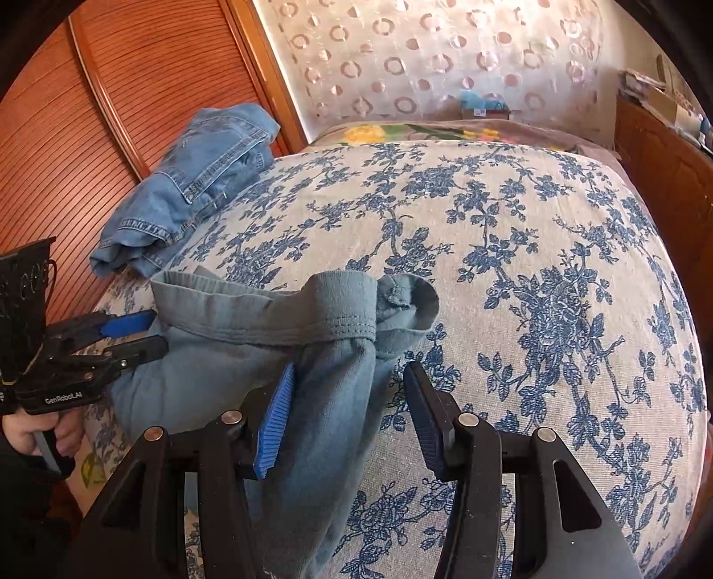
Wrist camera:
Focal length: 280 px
- the point at (477, 109)/the point at (171, 297) farther from lens: the point at (477, 109)
- pixel of the flowered bedspread: (513, 250)
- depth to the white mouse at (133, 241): can't see any white mouse
- camera range to the point at (205, 336): 0.157 m
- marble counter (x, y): not in view
